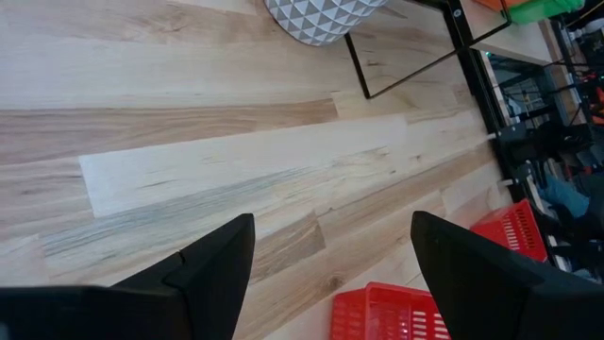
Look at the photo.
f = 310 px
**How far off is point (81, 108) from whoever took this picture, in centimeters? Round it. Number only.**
21

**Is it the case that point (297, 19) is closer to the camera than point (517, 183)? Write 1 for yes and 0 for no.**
1

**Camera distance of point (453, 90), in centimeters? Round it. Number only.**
63

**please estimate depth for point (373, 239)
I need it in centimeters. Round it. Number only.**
37

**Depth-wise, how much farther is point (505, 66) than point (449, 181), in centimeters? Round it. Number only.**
200

